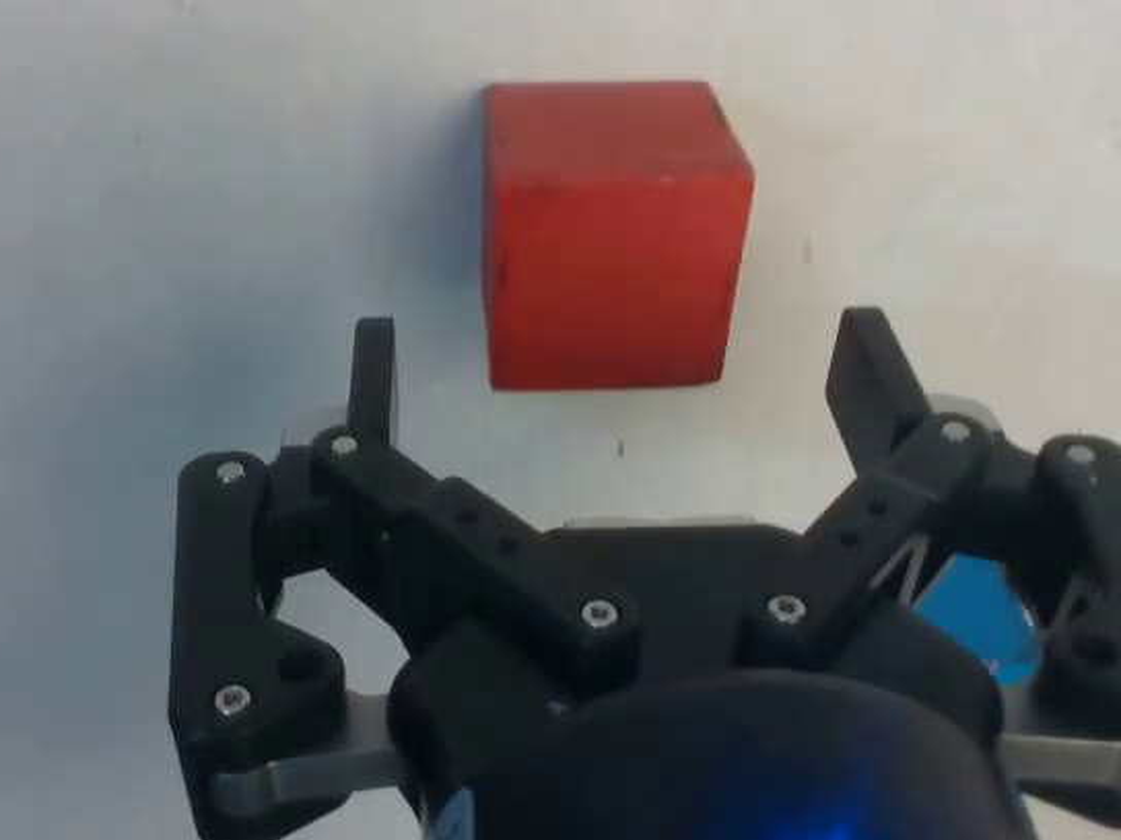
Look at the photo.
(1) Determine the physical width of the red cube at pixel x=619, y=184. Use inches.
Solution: 1.9 inches
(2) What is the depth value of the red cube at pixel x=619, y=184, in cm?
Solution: 23.2 centimeters
